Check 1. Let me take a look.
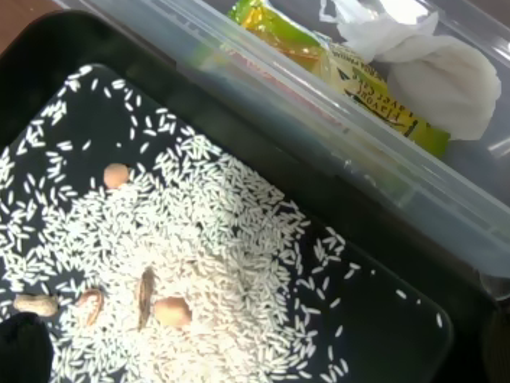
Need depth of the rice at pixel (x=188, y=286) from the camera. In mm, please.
237 mm
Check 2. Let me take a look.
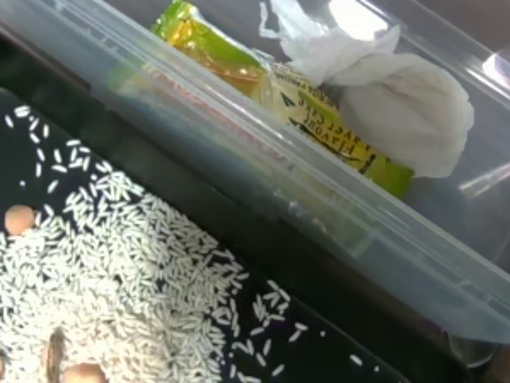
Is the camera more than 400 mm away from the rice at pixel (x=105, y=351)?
Nope
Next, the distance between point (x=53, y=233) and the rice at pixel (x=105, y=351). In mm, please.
56 mm
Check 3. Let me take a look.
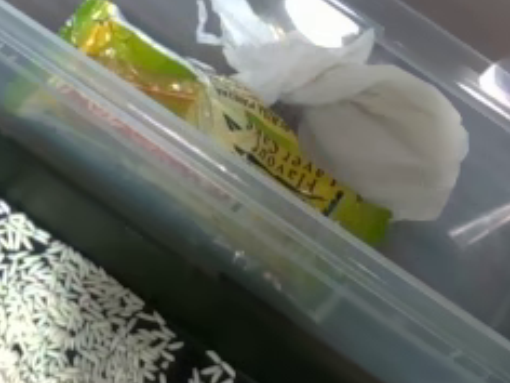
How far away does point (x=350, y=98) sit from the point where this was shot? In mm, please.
249 mm
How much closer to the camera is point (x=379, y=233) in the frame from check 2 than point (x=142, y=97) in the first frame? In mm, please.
67 mm
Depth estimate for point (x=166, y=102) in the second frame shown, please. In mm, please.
222 mm
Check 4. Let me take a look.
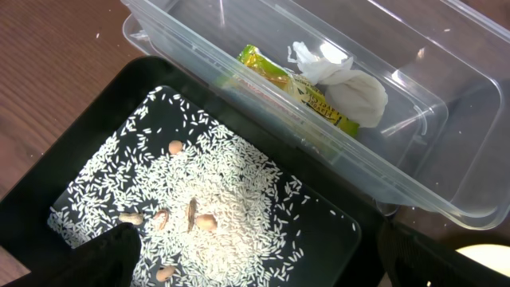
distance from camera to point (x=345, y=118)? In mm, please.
233 mm
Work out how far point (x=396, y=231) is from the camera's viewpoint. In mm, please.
81 mm
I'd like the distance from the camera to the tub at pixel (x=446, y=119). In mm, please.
258 mm
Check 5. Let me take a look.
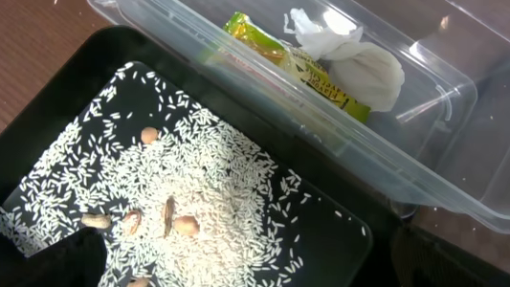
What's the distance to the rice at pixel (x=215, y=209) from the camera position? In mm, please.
240 mm
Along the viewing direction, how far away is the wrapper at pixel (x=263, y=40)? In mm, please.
245 mm
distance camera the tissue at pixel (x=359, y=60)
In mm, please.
232 mm
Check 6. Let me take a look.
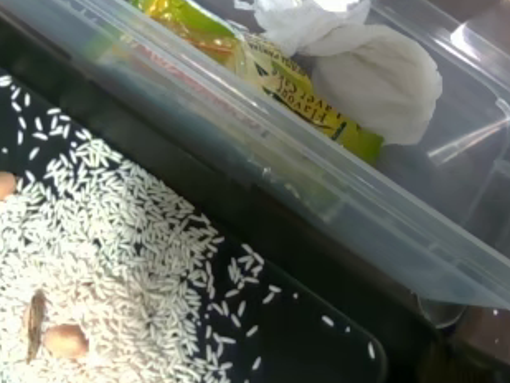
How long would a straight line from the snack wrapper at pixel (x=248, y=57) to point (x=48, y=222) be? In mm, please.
118 mm
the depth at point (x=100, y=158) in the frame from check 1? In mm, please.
249 mm
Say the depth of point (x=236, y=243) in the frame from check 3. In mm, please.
218 mm
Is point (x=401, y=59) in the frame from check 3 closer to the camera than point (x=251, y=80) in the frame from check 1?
Nope
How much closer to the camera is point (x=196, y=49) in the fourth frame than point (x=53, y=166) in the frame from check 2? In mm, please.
66 mm
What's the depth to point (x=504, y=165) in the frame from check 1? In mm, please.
254 mm
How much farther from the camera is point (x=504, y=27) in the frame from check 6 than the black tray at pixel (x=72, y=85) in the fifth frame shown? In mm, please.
44 mm
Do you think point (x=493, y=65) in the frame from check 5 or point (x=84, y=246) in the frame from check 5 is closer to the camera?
Point (x=84, y=246) in the frame from check 5
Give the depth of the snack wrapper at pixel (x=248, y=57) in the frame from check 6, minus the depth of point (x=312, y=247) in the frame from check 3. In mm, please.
76 mm
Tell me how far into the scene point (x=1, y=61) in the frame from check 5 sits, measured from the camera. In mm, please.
251 mm
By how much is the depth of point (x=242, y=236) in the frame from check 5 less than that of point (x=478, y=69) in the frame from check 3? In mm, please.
62 mm
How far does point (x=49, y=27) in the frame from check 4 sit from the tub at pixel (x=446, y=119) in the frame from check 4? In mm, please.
425 mm
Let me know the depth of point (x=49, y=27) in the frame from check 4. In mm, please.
273 mm
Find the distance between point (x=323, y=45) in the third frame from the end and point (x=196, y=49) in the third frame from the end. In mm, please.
158 mm
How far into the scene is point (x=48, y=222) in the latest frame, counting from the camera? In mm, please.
235 mm
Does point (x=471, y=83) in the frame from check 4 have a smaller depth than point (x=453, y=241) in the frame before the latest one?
Yep
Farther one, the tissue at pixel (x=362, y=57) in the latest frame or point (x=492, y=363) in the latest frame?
The tissue at pixel (x=362, y=57) in the latest frame
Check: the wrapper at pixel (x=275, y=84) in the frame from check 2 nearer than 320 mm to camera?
Yep
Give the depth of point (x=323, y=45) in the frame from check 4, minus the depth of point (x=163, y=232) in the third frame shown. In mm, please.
37 mm
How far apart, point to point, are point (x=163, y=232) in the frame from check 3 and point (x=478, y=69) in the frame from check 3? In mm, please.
143 mm
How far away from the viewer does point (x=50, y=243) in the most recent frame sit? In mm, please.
233 mm
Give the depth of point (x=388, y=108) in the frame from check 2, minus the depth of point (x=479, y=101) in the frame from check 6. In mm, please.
-46 mm
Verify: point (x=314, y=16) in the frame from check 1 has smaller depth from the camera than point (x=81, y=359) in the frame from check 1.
Nope
